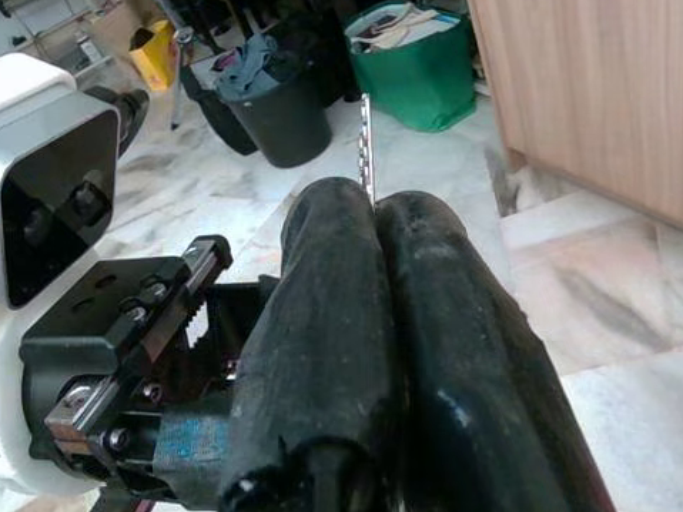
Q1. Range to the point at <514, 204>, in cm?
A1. Depth: 128 cm.

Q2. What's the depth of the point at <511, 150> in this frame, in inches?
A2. I'd estimate 52 in.

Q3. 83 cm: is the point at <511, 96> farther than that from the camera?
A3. yes

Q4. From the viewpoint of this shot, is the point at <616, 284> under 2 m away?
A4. yes

